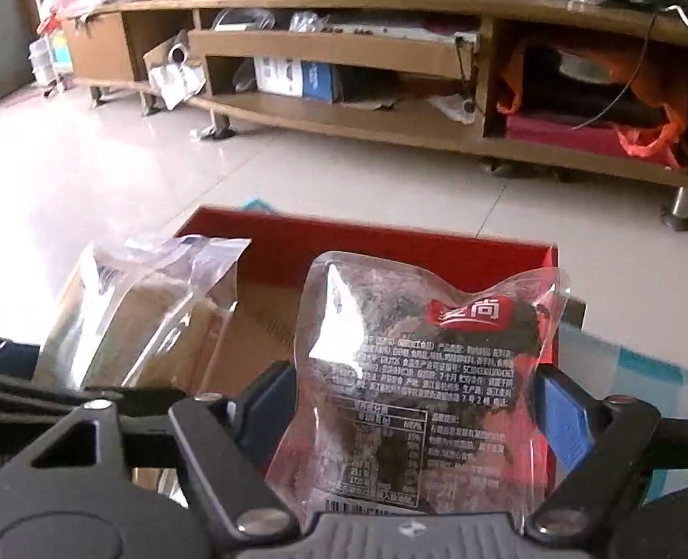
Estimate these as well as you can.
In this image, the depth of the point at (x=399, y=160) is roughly 1088 millimetres.
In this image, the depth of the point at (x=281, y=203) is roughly 1026 millimetres.
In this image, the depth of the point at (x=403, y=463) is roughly 129 millimetres.
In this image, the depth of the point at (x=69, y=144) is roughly 1452 millimetres.
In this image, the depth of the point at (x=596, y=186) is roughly 948 millimetres.
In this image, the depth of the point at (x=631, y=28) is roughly 620 millimetres.
